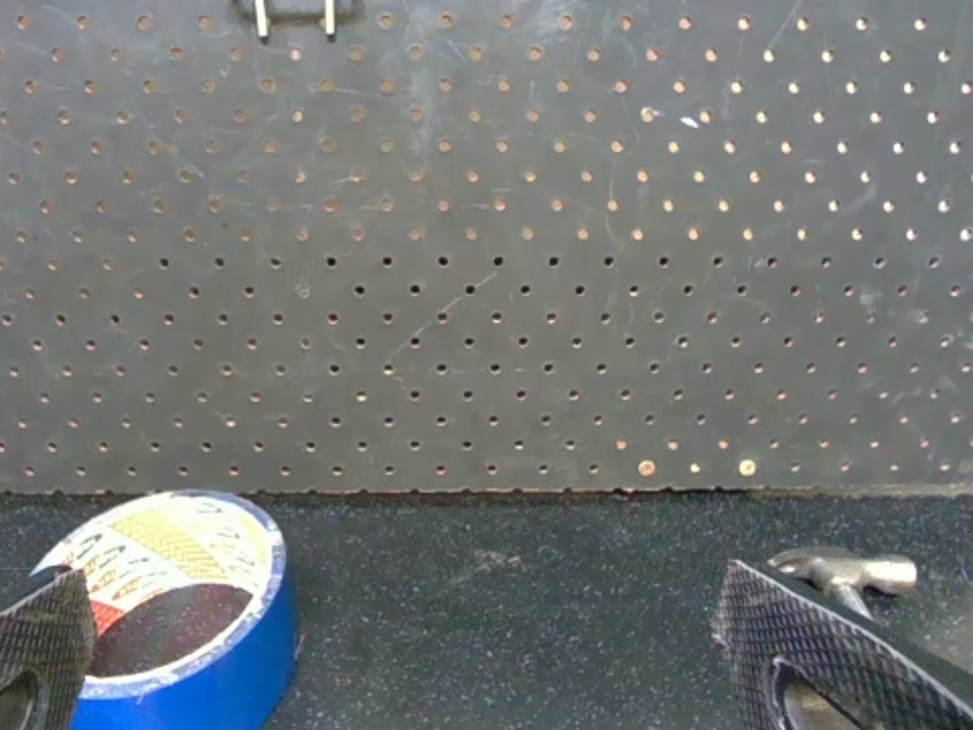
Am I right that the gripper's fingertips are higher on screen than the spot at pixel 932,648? Yep.
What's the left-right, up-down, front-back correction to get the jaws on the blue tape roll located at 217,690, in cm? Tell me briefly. Should be 6.1 centimeters left, 11.5 centimeters down and 6.3 centimeters forward.
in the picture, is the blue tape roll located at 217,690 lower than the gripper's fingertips Yep.
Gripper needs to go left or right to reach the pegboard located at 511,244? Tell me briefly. Right.
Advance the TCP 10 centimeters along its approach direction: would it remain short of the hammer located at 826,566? Yep
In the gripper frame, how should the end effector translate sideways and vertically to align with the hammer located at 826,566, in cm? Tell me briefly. Move 17.3 centimeters right and 12.9 centimeters down.
